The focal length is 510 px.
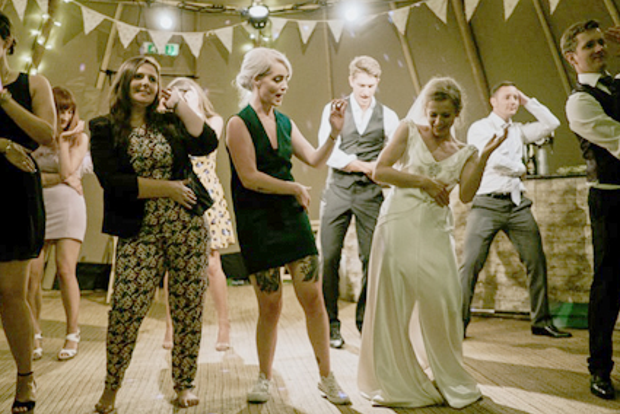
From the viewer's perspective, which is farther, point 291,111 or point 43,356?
point 291,111

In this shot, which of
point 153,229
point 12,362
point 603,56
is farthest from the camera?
point 12,362

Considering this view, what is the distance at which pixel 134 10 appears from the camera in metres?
5.39

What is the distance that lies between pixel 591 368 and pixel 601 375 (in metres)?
0.05

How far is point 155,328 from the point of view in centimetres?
344

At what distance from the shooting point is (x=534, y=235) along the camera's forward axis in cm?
314

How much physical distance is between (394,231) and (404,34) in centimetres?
393

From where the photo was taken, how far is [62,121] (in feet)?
8.80

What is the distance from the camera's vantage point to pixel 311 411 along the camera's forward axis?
1.86 meters

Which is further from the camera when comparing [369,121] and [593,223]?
[369,121]

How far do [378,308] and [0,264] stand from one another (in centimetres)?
140

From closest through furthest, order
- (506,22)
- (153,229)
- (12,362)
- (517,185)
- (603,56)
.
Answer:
(153,229)
(603,56)
(12,362)
(517,185)
(506,22)

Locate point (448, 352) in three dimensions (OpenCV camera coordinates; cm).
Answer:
(55, 57, 200)

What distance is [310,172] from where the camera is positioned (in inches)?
229

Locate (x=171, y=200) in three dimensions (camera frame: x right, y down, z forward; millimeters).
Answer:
(-508, -23, 1842)

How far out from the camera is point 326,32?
5.60 meters

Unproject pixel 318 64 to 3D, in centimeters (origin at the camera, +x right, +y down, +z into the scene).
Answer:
(9, -157, 576)

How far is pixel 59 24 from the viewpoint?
483cm

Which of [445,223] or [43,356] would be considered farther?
[43,356]

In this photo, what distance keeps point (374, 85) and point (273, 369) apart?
65.8 inches

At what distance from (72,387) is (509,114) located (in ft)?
9.15

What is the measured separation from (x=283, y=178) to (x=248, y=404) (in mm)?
901

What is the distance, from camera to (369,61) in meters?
3.01
